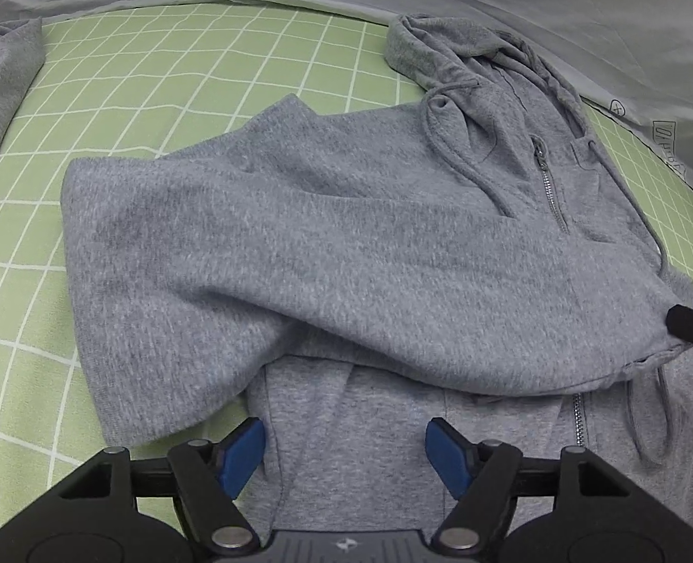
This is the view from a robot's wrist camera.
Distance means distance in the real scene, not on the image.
How far would I have to move to get from the spot at 367,140 to the spot at 546,121 in a straight line? Use a full sentence.
=> Between the spot at 367,140 and the spot at 546,121, the distance is 21.2 cm.
How far is the spot at 546,121 from where the picture was taken? Use a full sentence.
=> Relative to the camera, the spot at 546,121 sits at a depth of 32.8 cm.
How far is the spot at 439,426 from where the picture was taken? Use a full sentence.
=> The estimated depth of the spot at 439,426 from the camera is 12.6 cm.
